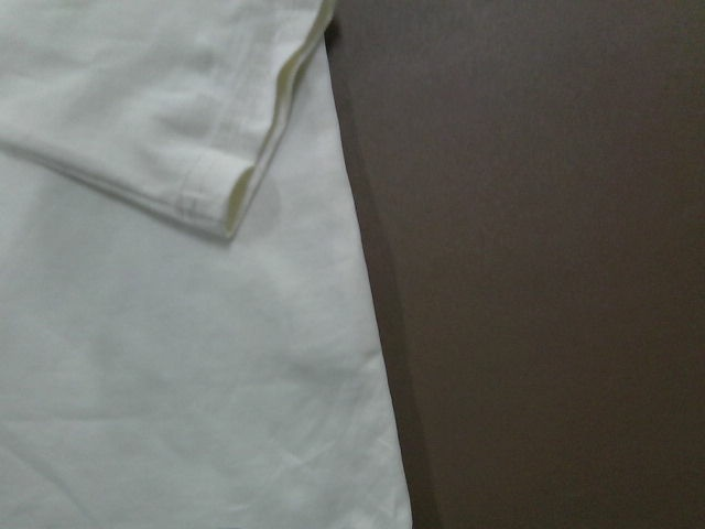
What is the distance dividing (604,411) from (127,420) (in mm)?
173

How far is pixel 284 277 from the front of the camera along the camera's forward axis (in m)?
0.187

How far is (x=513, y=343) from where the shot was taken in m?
0.179

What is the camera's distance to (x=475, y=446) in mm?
180

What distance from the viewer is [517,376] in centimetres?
17.9

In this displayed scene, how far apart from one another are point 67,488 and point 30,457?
0.019 metres

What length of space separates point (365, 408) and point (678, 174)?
5.34 inches

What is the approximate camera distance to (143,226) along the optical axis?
19.2cm

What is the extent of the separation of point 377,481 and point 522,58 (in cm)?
15.9

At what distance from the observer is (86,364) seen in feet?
0.634

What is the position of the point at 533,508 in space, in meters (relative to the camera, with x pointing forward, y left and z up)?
(0.177, -0.063, -0.086)

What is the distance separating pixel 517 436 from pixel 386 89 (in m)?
0.133

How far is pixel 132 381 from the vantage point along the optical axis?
19.2 cm

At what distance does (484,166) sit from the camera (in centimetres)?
18.2

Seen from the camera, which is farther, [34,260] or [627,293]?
[34,260]

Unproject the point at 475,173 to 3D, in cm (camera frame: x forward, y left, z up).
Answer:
(18.2, -4.3, 3.2)

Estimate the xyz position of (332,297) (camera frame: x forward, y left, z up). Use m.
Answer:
(0.184, 0.008, -0.012)

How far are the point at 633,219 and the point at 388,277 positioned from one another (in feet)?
0.286

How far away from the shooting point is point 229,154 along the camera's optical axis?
0.617 feet
